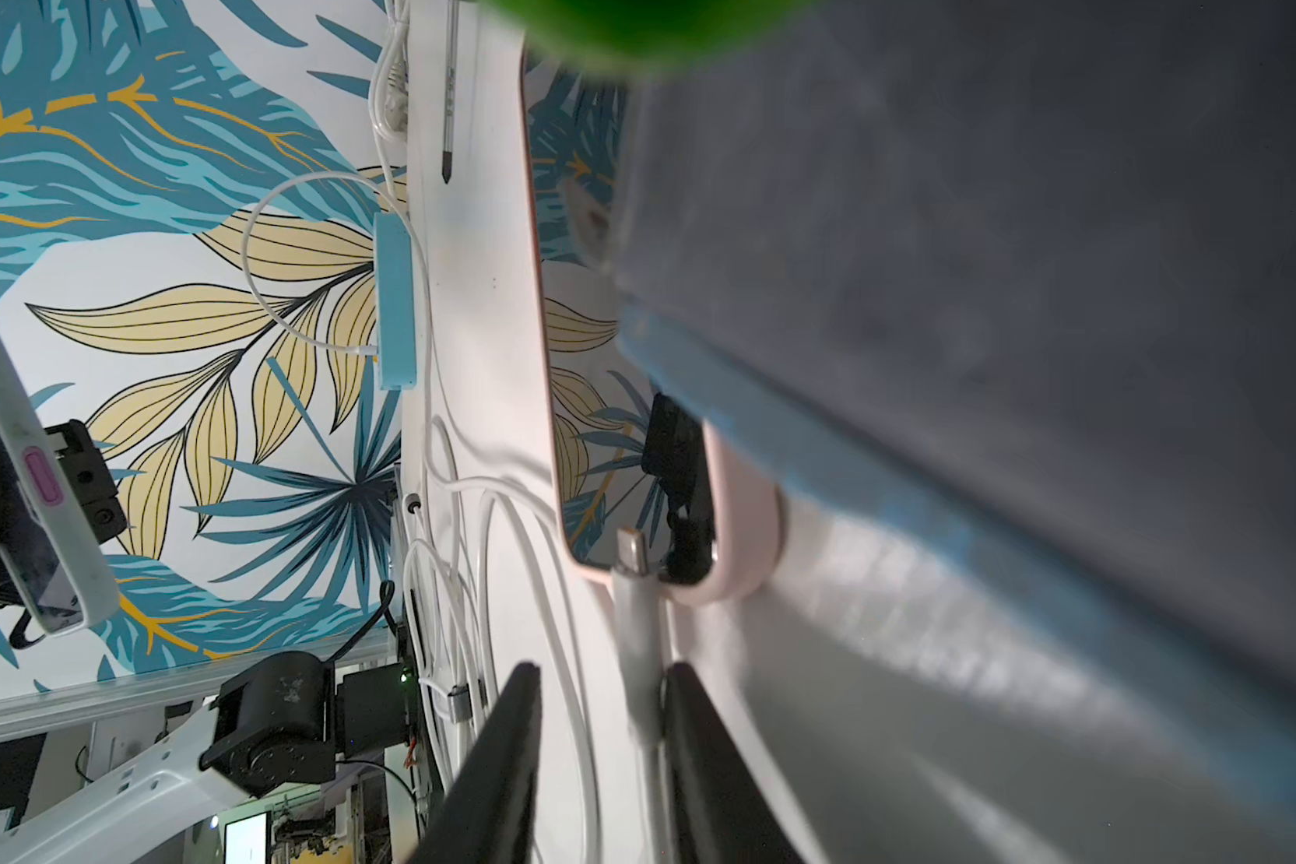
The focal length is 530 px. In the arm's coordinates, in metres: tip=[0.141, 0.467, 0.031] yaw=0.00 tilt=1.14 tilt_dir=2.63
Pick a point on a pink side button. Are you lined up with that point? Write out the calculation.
Pink side button: at (48, 489)
Going straight down, the gripper lands at: (617, 684)
Gap right in the image ≈ -0.184 m
Gap up in the image ≈ 0.015 m
Image right, in the arm's axes = (cos(yaw), sin(yaw)) = (cos(0.00), sin(0.00)) = (1.000, 0.000)
Image up, in the arm's axes = (-sin(yaw), cos(yaw)) = (0.000, 1.000)
Move = gap right × image right + gap up × image up = -0.184 × (1.000, 0.000) + 0.015 × (0.000, 1.000) = (-0.184, 0.015) m
Target = tip + move = (0.141, 0.467) + (-0.184, 0.015) = (-0.043, 0.482) m
Distance to move = √((-0.184)² + 0.015²) = 0.185 m
Lined up (within 0.02 m)? 0.185 ≥ 0.02, so no
